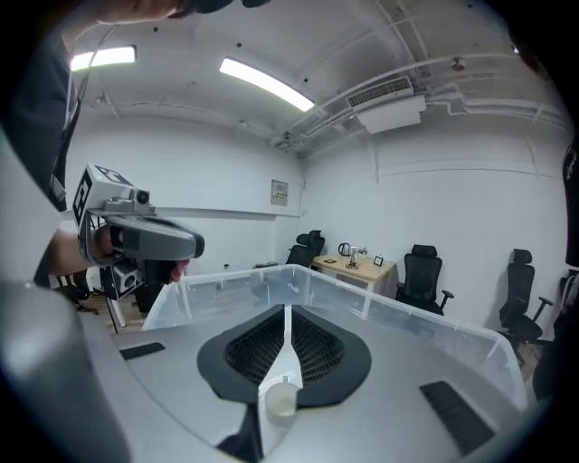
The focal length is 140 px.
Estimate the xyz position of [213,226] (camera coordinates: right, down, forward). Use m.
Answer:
(-1.301, -0.165, 2.218)

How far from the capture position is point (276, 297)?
491mm

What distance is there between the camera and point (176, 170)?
1685 millimetres

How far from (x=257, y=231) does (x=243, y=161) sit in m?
1.403

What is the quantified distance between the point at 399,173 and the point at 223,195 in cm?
292.9

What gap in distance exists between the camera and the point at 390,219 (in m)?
1.832

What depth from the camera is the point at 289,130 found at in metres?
2.158

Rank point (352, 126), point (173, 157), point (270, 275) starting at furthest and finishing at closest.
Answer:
point (352, 126)
point (173, 157)
point (270, 275)

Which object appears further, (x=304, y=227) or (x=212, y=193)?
(x=304, y=227)

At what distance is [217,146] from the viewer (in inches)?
78.57

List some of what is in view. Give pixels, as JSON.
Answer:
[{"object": "cup", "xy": [280, 398]}]

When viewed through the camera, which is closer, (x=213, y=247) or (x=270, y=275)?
(x=270, y=275)

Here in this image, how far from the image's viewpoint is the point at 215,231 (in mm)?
2255

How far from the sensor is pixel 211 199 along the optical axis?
6.863 ft

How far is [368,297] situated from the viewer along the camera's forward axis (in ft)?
0.928

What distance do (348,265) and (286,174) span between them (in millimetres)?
2350

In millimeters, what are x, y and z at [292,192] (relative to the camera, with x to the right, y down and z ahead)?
(119, -1020, 3094)

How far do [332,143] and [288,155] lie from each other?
3.353ft
